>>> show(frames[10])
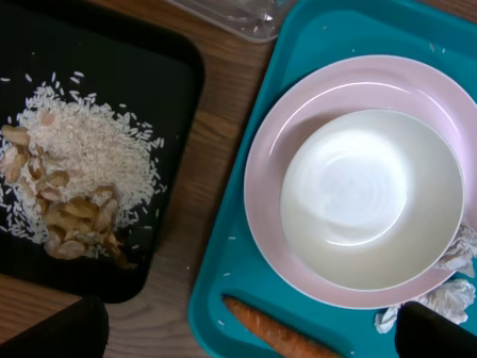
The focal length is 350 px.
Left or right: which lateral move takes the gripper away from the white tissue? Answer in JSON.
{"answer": "left"}
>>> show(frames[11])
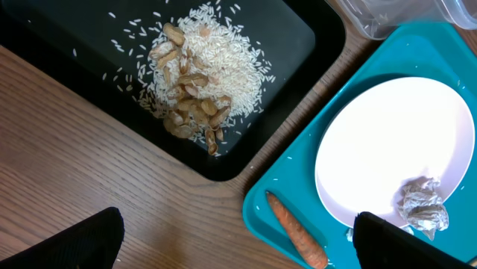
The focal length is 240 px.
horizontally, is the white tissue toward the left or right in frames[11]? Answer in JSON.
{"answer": "right"}
